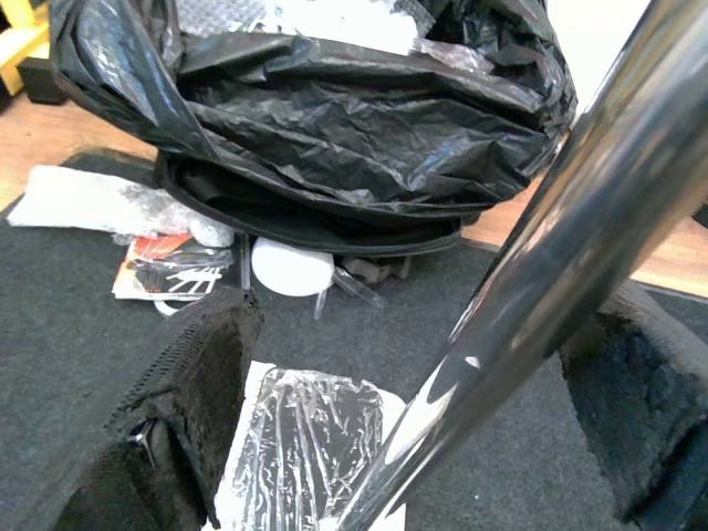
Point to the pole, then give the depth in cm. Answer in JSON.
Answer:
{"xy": [530, 299], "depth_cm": 7.2}

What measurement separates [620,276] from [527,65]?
0.405m

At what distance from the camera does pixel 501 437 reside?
38.8 centimetres

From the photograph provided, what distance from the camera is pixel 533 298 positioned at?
0.071 metres

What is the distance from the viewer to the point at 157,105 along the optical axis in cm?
35.3

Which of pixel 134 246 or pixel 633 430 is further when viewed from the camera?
pixel 134 246

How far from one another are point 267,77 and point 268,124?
1.55 inches

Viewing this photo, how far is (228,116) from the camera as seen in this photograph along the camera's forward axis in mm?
395

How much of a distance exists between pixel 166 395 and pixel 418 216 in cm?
37.1

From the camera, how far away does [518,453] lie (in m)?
0.380

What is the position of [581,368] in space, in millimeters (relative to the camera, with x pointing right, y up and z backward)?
(43, -21, -85)

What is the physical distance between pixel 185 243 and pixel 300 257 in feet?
0.427

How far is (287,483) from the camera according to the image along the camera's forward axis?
26.9 cm

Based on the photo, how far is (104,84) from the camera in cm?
36.1

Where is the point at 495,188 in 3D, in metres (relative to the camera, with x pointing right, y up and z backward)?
(0.136, 0.068, -0.433)

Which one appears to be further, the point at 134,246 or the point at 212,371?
the point at 134,246

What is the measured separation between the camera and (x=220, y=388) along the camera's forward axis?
0.264ft

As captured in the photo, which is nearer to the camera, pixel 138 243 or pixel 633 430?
pixel 633 430
